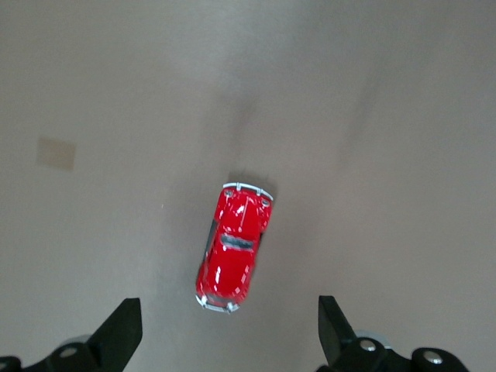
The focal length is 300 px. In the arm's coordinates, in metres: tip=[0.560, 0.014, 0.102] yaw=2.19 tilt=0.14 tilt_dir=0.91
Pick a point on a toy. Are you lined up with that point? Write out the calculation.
Toy: pixel (235, 249)
Spot straight below the gripper: (233, 245)
Offset right in the picture: about 0.001 m
Offset up in the picture: about -0.002 m
Picture right, in the arm's axes = (cos(yaw), sin(yaw)) = (cos(2.19), sin(2.19)) = (-0.580, 0.814)
Picture up, in the arm's axes = (-sin(yaw), cos(yaw)) = (-0.814, -0.580)
Move = offset right * picture right + offset up * picture up = 0.001 * (-0.580, 0.814) + (-0.002) * (-0.814, -0.580) = (0.001, 0.002) m
Target = tip + move = (0.560, 0.014) + (0.001, 0.002) = (0.561, 0.016) m
Length of the move = sqrt(0.001^2 + 0.002^2) = 0.002 m
Lined up (within 0.02 m)? 0.002 < 0.02, so yes
